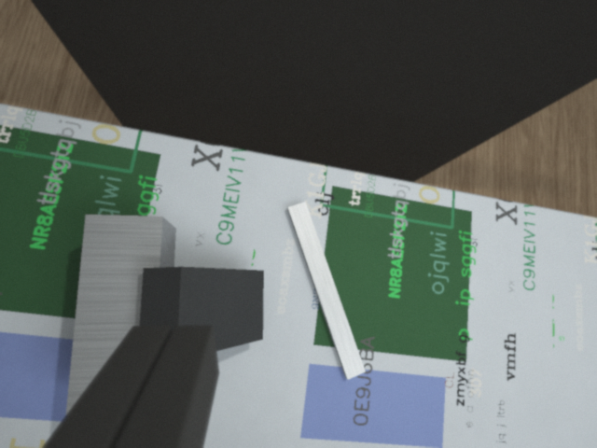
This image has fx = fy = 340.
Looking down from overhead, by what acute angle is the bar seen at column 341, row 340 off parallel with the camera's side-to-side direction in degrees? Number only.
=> 71
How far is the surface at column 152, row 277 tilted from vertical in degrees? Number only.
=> 50
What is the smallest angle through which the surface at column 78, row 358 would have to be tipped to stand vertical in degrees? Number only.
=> 90
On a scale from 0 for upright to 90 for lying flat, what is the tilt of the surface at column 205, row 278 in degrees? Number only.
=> 40
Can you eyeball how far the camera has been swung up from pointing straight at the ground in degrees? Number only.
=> 14
